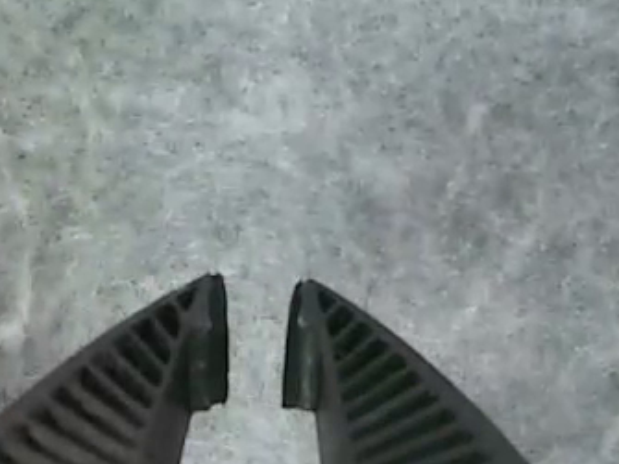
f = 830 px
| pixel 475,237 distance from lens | 17.6 cm |
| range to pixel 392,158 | 17.5 cm |
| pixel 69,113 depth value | 17.3 cm |
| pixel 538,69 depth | 17.5 cm |
